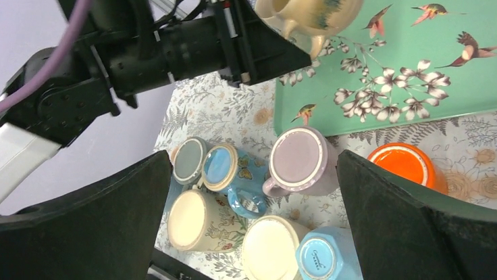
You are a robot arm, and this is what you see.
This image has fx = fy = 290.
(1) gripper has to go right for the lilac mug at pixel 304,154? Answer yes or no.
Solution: yes
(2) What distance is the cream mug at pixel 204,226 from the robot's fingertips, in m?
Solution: around 0.369 metres
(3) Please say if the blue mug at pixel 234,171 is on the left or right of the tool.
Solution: left
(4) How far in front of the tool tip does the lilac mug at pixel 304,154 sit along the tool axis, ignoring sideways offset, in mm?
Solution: around 160 millimetres
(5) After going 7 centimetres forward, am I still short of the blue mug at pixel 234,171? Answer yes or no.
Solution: yes
